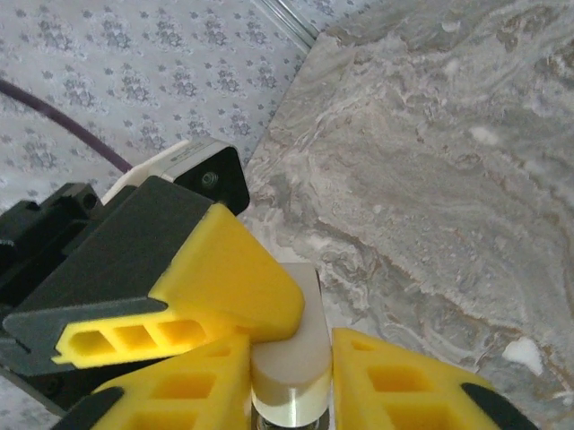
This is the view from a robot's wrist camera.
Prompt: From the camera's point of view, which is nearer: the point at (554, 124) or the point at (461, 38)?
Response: The point at (554, 124)

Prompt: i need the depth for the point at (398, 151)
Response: 0.370m

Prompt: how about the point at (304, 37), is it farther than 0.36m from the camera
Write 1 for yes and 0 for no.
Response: 1

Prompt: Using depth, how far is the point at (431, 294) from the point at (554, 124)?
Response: 0.155m

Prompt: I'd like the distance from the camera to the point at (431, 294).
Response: 0.270m

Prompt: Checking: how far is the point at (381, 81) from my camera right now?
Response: 0.453m

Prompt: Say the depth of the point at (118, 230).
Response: 0.099m

